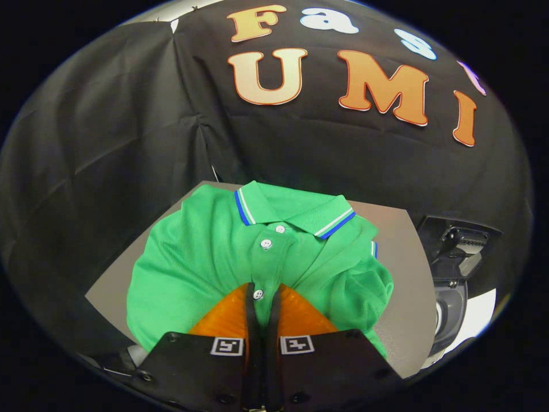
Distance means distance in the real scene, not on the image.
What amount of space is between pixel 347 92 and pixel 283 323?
2.644 feet

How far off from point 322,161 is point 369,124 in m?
0.299

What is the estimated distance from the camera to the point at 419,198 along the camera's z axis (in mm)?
720

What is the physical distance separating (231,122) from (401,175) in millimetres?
854

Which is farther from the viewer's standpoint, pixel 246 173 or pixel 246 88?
pixel 246 173

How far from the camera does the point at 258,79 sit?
2.066ft

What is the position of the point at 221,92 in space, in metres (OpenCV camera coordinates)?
(-0.244, -0.637, 0.727)

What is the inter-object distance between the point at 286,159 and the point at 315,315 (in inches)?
33.80

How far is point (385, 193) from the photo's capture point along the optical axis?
789mm

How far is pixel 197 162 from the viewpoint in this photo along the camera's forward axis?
91.7 cm

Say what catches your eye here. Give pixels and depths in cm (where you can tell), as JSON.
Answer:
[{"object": "grey table", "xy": [401, 268], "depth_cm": 18.0}, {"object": "washing machine", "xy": [449, 309]}, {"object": "green polo shirt", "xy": [213, 258]}]

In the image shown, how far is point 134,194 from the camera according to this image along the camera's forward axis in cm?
66.2

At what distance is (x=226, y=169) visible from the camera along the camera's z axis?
1053 mm

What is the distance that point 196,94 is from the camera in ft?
2.369

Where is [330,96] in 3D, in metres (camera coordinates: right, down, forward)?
(0.228, -0.500, 0.598)

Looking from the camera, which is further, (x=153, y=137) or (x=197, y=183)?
(x=197, y=183)

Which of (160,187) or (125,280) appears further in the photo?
(160,187)

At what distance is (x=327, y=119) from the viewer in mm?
678
